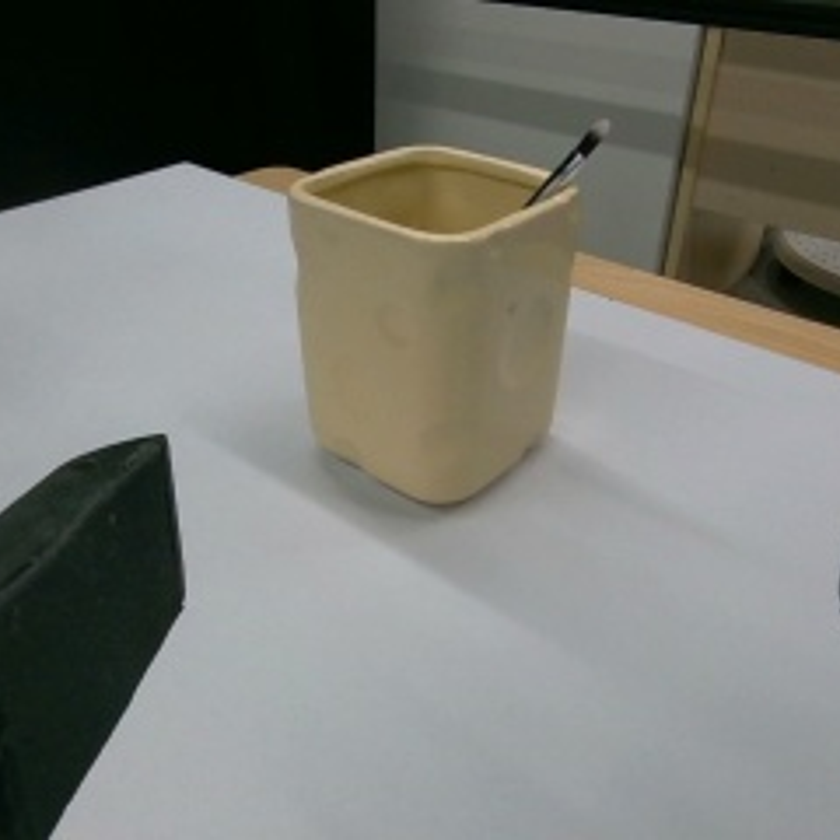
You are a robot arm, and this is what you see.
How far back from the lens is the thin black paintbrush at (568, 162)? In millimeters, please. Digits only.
257
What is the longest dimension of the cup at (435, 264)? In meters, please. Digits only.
0.138
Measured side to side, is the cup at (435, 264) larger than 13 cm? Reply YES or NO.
NO
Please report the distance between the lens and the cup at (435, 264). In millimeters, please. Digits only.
224
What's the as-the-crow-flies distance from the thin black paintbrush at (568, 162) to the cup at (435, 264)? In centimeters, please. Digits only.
6.9
